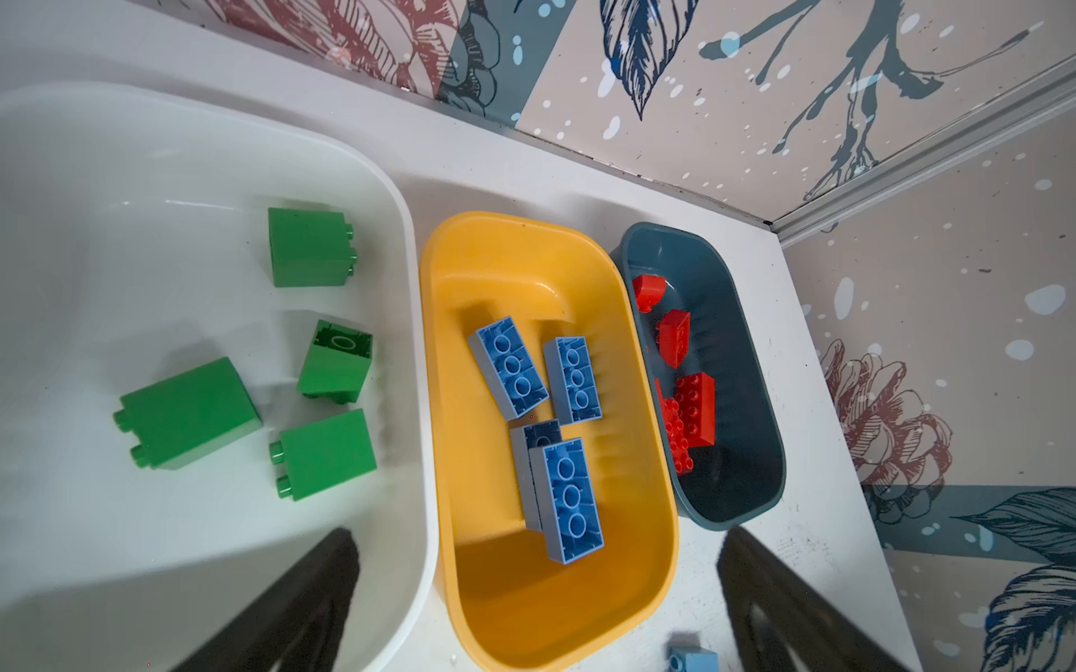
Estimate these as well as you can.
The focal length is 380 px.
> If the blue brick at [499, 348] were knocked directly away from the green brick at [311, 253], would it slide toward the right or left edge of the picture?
right
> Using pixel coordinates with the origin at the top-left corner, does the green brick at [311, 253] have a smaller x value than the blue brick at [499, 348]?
yes
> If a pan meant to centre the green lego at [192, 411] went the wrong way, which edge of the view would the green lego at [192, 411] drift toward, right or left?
left
